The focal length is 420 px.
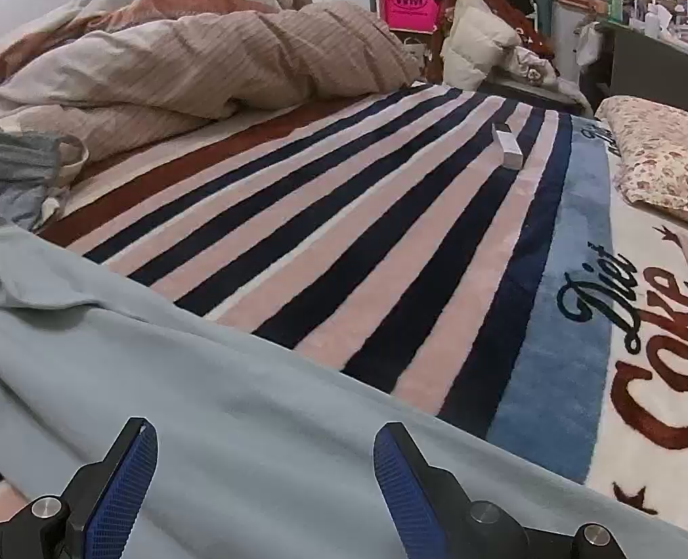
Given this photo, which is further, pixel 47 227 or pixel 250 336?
pixel 47 227

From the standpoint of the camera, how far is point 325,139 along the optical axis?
0.587 meters

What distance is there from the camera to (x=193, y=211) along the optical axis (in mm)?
401

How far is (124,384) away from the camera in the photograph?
8.15 inches

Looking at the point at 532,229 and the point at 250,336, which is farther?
the point at 532,229

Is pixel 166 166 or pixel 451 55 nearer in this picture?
pixel 166 166

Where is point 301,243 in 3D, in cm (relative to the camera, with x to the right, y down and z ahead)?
(-3.7, -3.1, 35.8)

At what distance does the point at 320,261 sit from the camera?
0.335 meters

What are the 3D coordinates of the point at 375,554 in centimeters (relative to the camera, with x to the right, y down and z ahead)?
(1.8, 11.3, 14.7)

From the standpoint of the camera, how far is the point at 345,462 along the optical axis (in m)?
0.184

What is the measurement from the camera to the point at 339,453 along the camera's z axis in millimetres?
187

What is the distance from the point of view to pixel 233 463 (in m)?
0.176

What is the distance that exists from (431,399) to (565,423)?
8.6cm

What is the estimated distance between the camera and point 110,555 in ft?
0.202

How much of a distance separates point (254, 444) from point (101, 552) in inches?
5.24

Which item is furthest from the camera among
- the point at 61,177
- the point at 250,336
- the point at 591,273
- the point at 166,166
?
the point at 166,166

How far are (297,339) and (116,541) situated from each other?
0.647 feet

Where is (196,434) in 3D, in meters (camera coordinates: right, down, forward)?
(-0.072, 0.077, 0.187)

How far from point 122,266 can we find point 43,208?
18.1 cm

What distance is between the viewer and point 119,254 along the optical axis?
1.117 ft

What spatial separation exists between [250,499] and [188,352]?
0.098 meters

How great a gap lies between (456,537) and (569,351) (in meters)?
0.232

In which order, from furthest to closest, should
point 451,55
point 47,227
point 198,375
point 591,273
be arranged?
point 451,55 → point 47,227 → point 591,273 → point 198,375
